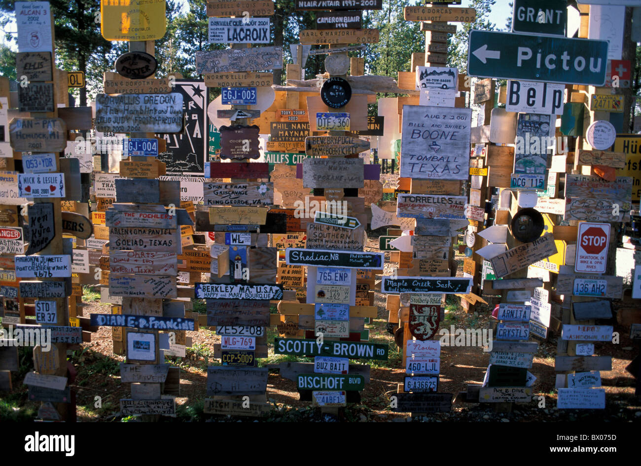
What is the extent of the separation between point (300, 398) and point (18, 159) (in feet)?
13.7

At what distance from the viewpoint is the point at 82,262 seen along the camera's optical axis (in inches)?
236

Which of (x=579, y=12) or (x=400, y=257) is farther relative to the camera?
(x=400, y=257)

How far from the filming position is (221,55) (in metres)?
4.42

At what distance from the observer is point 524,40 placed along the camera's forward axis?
4395mm

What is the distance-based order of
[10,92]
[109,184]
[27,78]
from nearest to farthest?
[27,78], [10,92], [109,184]

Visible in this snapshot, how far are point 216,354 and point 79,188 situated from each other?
2.09m

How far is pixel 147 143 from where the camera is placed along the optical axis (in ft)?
14.4

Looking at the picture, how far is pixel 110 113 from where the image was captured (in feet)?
14.5

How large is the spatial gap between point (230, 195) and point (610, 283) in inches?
157

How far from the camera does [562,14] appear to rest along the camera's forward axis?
4473mm

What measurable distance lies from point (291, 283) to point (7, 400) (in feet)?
11.4

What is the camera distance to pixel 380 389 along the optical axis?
18.2 feet

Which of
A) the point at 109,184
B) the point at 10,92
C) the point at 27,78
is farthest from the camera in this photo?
the point at 109,184

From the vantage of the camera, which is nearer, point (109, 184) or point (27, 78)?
point (27, 78)

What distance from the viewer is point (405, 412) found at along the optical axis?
15.8ft

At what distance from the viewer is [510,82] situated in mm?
4480

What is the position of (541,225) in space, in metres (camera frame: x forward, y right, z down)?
(4.64, 2.18, -0.08)

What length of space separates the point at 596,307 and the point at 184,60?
23145 mm

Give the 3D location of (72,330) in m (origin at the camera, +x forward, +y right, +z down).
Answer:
(4.51, -2.38, 0.93)

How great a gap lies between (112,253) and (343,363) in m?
2.53

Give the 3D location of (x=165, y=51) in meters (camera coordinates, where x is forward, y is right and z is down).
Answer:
(21.39, -7.05, -8.25)

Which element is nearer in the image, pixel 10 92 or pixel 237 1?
pixel 237 1
